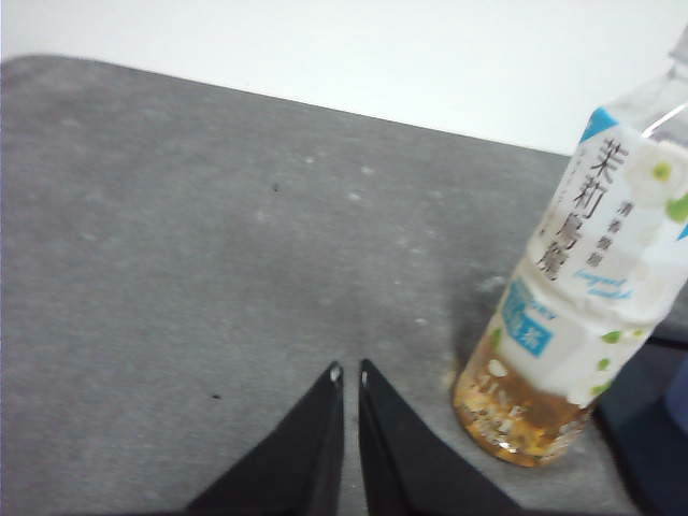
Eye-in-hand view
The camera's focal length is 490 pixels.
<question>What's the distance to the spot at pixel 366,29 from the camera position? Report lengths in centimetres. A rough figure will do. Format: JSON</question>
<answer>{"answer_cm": 63}</answer>
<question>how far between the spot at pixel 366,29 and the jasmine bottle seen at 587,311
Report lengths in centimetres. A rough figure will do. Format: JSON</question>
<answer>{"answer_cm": 54}</answer>
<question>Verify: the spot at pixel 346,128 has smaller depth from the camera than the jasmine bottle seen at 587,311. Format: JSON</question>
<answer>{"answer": false}</answer>
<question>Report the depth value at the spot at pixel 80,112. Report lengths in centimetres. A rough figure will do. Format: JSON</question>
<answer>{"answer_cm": 50}</answer>
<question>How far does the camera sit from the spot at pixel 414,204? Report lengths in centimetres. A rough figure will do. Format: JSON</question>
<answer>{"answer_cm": 49}</answer>
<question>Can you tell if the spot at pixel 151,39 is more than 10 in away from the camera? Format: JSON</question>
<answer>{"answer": true}</answer>
